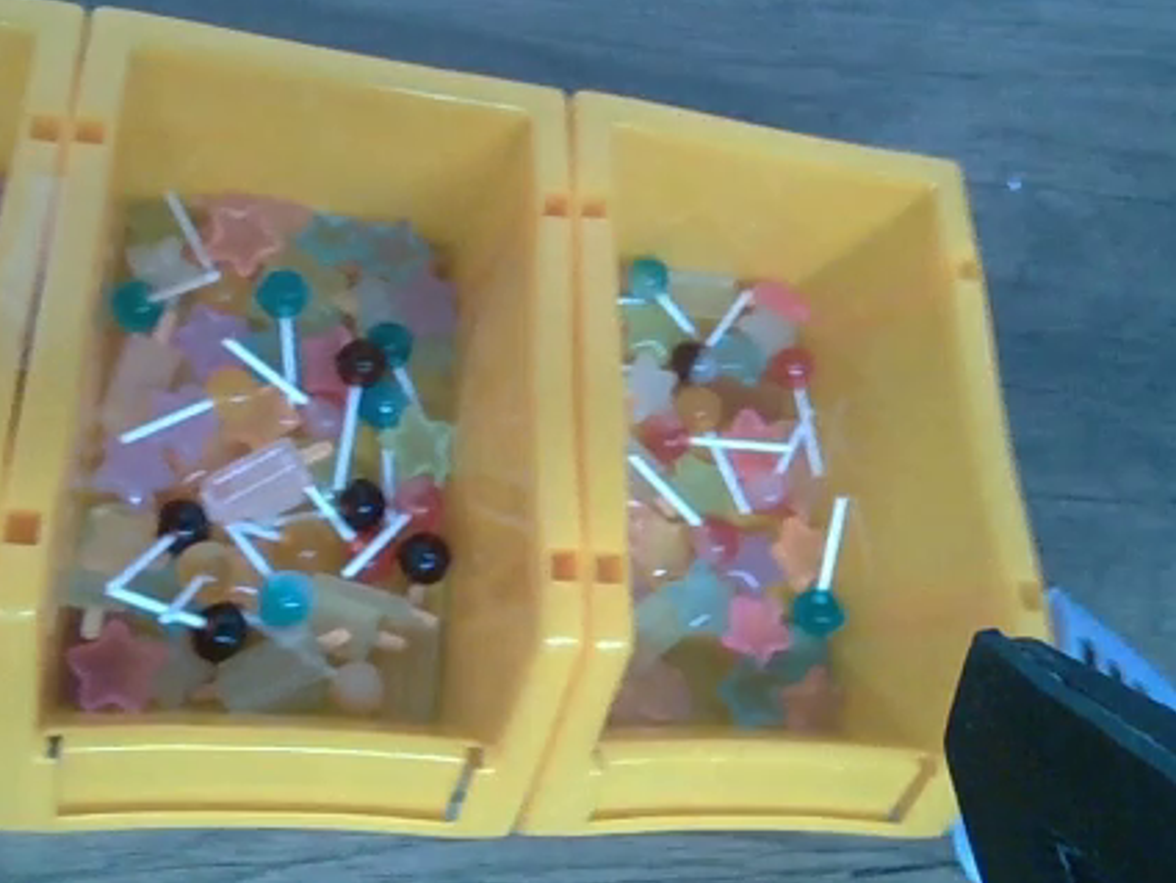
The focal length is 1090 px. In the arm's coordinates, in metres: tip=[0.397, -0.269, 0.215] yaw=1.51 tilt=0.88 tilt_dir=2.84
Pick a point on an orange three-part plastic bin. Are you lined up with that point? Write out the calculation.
Orange three-part plastic bin: pixel (106, 109)
Spot straight below the gripper: (251, 754)
Gap right in the picture ≈ -0.045 m
Gap up in the picture ≈ 0.134 m
Picture right, in the arm's axes = (cos(yaw), sin(yaw)) = (cos(1.51), sin(1.51)) = (0.061, 0.998)
Picture up, in the arm's axes = (-sin(yaw), cos(yaw)) = (-0.998, 0.061)
Move = gap right × picture right + gap up × picture up = -0.045 × (0.061, 0.998) + 0.134 × (-0.998, 0.061) = (-0.136, -0.037) m
New position = tip + move = (0.397, -0.269) + (-0.136, -0.037) = (0.261, -0.306) m
Distance to move = √((-0.136)² + (-0.037)²) = 0.141 m
Lined up (within 0.02 m)? 0.141 ≥ 0.02, so no
